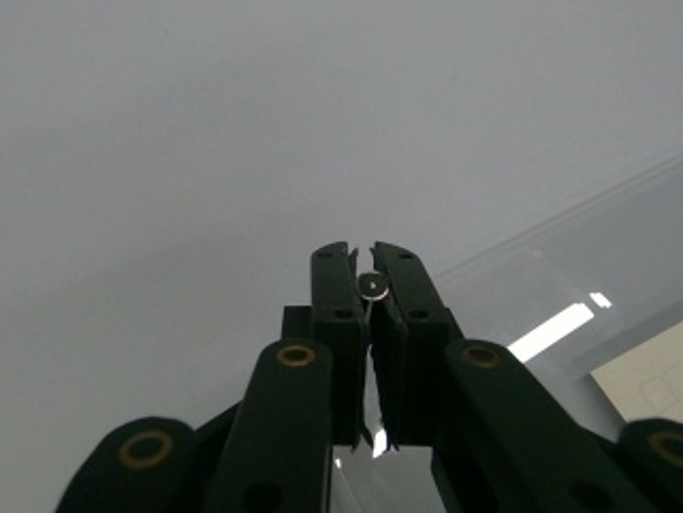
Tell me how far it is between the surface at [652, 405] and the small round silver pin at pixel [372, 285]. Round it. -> approximately 0.12 m
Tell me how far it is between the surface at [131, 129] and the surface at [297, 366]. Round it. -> approximately 0.14 m
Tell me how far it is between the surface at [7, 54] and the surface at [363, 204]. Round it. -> approximately 0.15 m
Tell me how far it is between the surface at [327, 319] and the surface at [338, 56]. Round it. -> approximately 0.15 m
